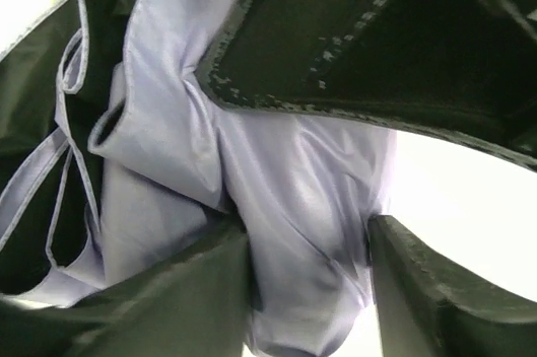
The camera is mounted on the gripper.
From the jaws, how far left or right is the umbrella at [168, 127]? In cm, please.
3.6 to the left
